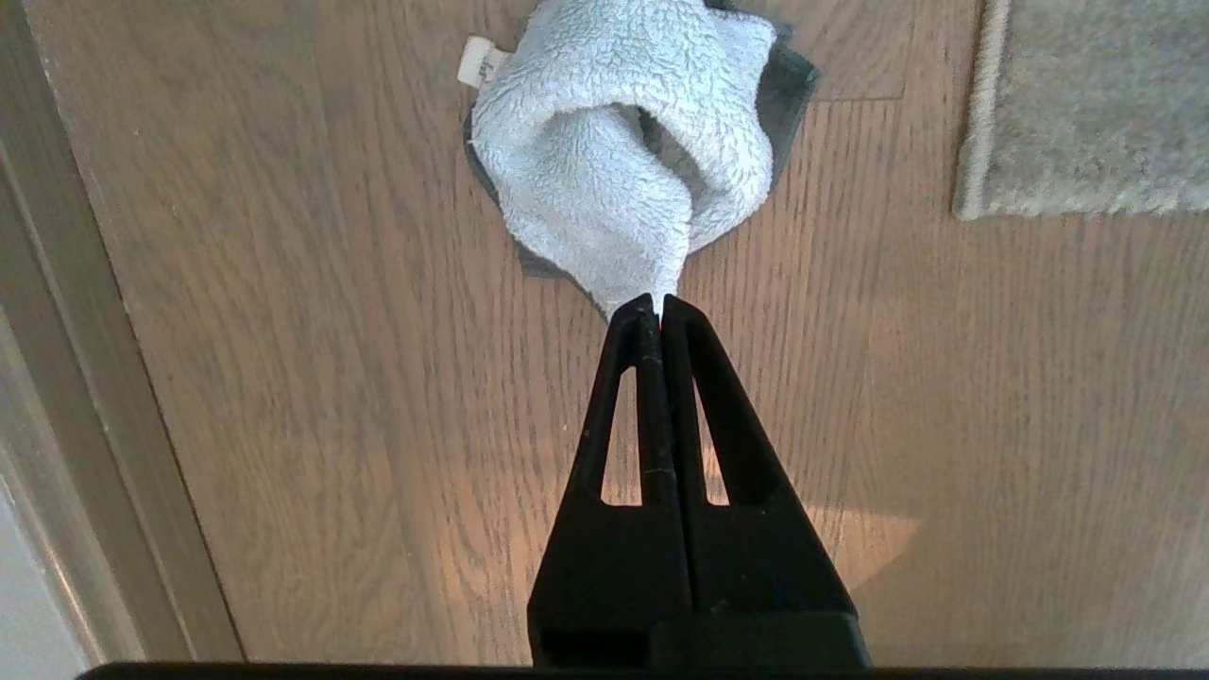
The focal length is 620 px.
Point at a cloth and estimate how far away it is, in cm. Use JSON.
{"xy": [613, 142], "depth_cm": 20.2}
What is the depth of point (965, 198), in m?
0.28
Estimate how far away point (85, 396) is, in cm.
27.4
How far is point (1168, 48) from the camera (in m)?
0.25
